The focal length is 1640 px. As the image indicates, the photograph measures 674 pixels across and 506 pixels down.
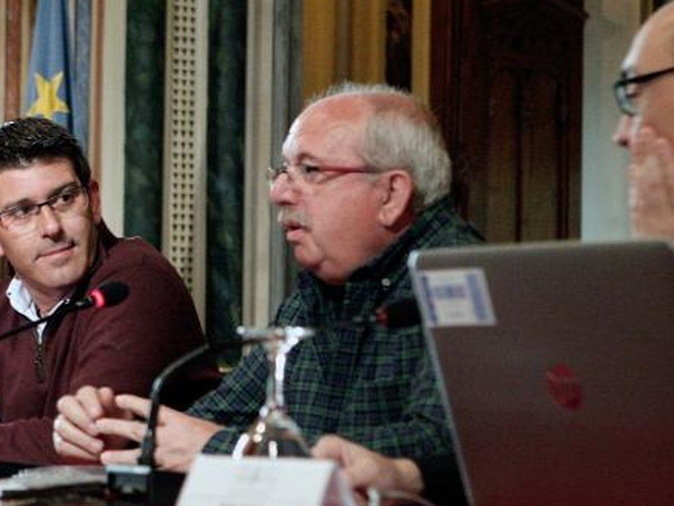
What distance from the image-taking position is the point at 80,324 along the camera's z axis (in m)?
3.95

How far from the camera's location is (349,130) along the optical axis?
3317mm

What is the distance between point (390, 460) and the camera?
247cm

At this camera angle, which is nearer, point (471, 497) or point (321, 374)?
point (471, 497)

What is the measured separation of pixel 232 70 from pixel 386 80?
688 millimetres

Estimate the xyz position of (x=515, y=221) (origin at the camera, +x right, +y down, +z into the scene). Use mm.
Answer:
(709, -125, 6488)

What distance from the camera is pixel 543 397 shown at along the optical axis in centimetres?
178

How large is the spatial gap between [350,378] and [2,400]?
1293 mm

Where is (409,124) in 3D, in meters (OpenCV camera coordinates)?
(0.15, -0.26, 3.33)

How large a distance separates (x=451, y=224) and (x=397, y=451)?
2.14 feet

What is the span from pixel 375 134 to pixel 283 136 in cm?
232

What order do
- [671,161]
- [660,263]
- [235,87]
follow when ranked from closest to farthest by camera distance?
[660,263]
[671,161]
[235,87]

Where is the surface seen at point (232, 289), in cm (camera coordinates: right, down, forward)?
(-36, 12, 564)

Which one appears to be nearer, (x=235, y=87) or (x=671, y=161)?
(x=671, y=161)

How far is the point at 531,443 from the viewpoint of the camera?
1816 mm

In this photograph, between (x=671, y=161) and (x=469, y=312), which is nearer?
(x=469, y=312)

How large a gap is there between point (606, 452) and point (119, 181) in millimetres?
3983

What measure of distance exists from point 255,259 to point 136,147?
0.56 metres

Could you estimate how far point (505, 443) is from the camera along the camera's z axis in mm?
1858

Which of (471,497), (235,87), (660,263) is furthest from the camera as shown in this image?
(235,87)

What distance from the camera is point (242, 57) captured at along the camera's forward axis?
5.65 m

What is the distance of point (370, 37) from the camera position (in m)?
6.04

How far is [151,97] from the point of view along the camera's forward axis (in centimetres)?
558
